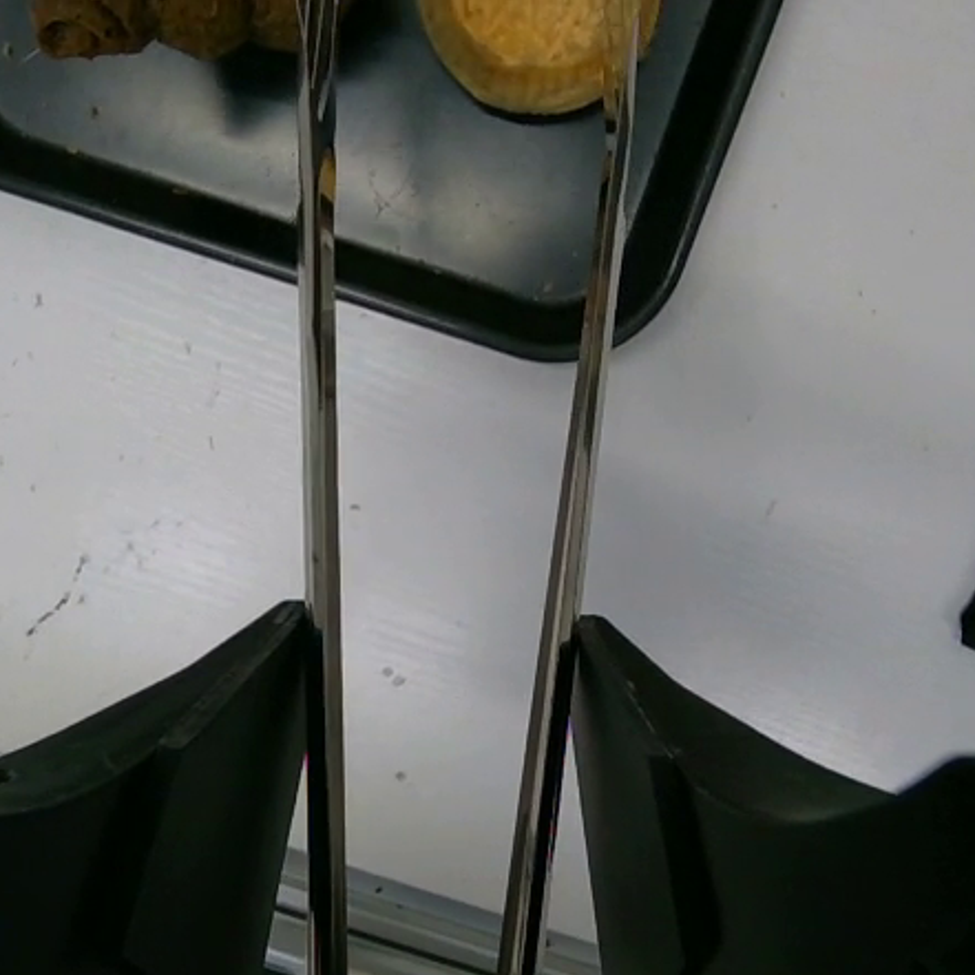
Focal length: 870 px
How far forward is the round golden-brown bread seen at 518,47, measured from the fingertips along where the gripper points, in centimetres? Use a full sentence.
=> Measured along the approach axis, the fingertips are short of the round golden-brown bread seen at 518,47 by 15.4cm.
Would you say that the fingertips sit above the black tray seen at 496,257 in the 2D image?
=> No.
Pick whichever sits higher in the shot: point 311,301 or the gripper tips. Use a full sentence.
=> In the shot, point 311,301 appears higher than the gripper tips.
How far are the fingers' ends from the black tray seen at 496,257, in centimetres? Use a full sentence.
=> The distance separating the black tray seen at 496,257 from the fingertips is 15.6cm.
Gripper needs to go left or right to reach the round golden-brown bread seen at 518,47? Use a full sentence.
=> The side of the gripper that the round golden-brown bread seen at 518,47 is on is the right.
